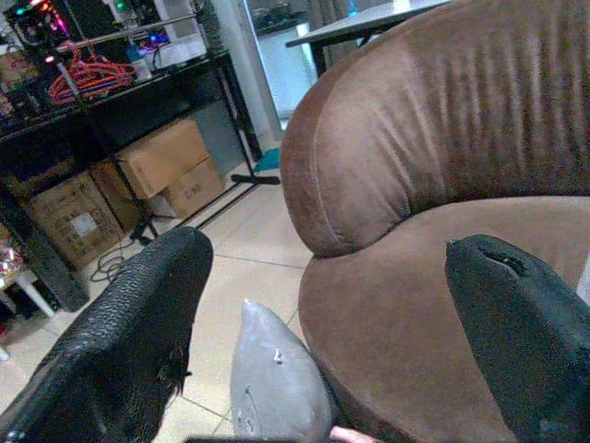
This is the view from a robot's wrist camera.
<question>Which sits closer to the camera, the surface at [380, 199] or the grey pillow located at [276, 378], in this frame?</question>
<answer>The grey pillow located at [276, 378], it seems.</answer>
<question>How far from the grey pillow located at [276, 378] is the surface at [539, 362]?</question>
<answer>51 cm or so.</answer>
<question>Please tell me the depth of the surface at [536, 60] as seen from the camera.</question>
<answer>It's roughly 65 cm from the lens.</answer>
